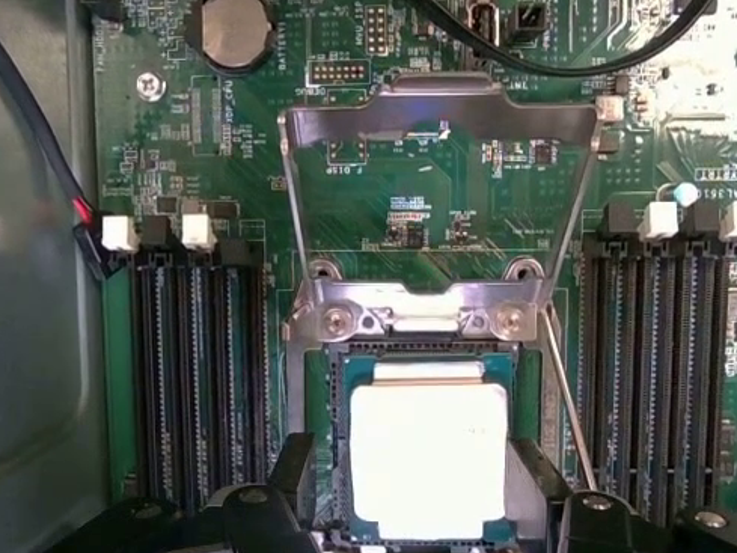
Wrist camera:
Question: Which is more close to camera, the spot at pixel (119, 485) or the spot at pixel (478, 8)? Tell me briefly.
Answer: That's the spot at pixel (478, 8).

Question: Guess how far the socket at (341, 422) is from the lens. Answer in cm. Tell me briefly.
Answer: 16.3 centimeters or so.

Question: Find the depth of the spot at pixel (278, 106). Answer in cm. Tell me briefly.
Answer: Depth: 16.3 centimeters.

Question: What's the camera depth reading for the cpu at (427, 458) in cm? Tell me briefly.
Answer: 15.8 centimeters, roughly.

Question: What depth would a depth sensor at the camera report for the spot at pixel (529, 422) in cm? Tell me briefly.
Answer: I'd say 16.4 centimeters.

Question: Estimate the camera's range to the spot at pixel (332, 195). Answer in cm. Tell me briefly.
Answer: About 16.4 centimeters from the camera.

